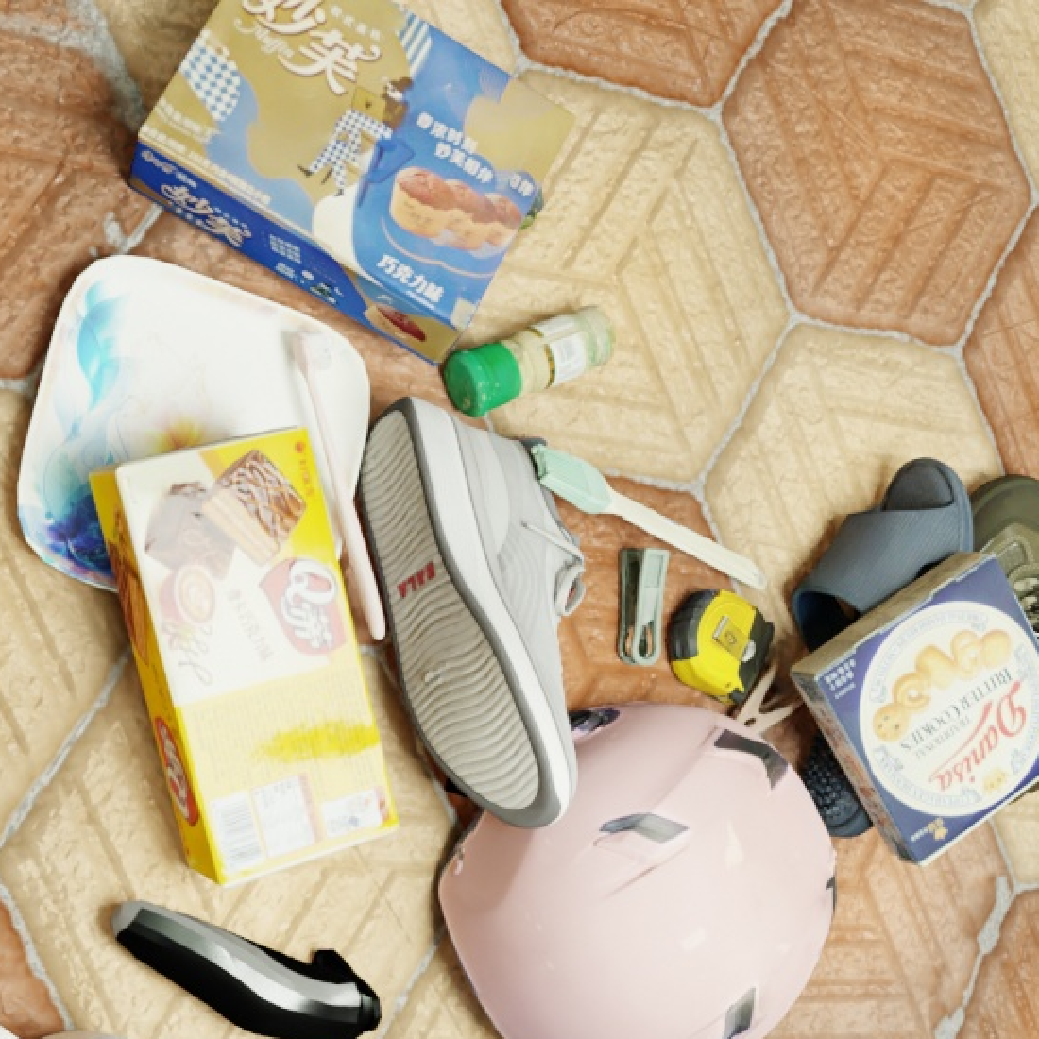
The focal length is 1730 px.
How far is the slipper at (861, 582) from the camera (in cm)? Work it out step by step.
Edges: (952, 469), (823, 821)
Real size across the line of sight ≈ 24.6 cm
Size in pixels = sqrt((952 - 823)^2 + (821 - 469)^2) = 375 px
Depth = focal length * real size / size in pixels = 1730 * 24.6 / 375 = 113.5 cm
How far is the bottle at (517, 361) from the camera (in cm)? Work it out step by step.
Edges: (446, 392), (612, 331)
Real size across the line of sight ≈ 10.9 cm
Size in pixels = sqrt((612 - 446)^2 + (392 - 331)^2) = 177 px
Depth = focal length * real size / size in pixels = 1730 * 10.9 / 177 = 106.5 cm
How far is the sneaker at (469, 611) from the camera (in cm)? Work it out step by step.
Edges: (439, 407), (531, 829)
Real size across the line of sight ≈ 25.1 cm
Size in pixels = sqrt((531 - 439)^2 + (829 - 407)^2) = 432 px
Depth = focal length * real size / size in pixels = 1730 * 25.1 / 432 = 100.5 cm
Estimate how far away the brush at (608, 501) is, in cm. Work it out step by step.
Edges: (527, 449), (763, 588)
Real size across the line of sight ≈ 17.1 cm
Size in pixels = sqrt((763 - 527)^2 + (588 - 449)^2) = 274 px
Depth = focal length * real size / size in pixels = 1730 * 17.1 / 274 = 108.0 cm
